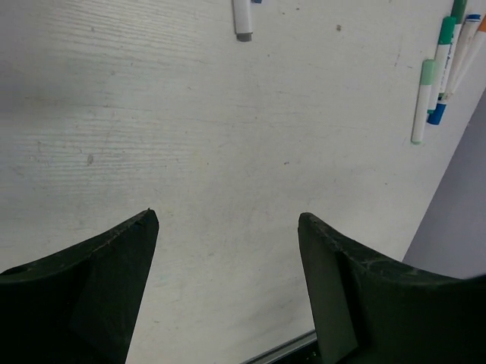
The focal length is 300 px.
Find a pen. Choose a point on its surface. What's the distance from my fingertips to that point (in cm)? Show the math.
Where the fingertips would meet: pixel (226, 218), depth ≈ 14.9 cm
Pen: pixel (429, 64), depth ≈ 37.6 cm
Ahead = object depth − fingertip depth = 37.6 − 14.9 = 22.7 cm
Right of the fingertips ≈ 25.0 cm
Down from the fingertips ≈ -17.1 cm
Distance = √(ahead² + right² + down²) = √(22.7² + 25.0² + (-17.1)²) = 37.9 cm
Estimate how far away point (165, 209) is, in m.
0.271
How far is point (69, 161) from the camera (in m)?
0.211
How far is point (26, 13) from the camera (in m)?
0.165
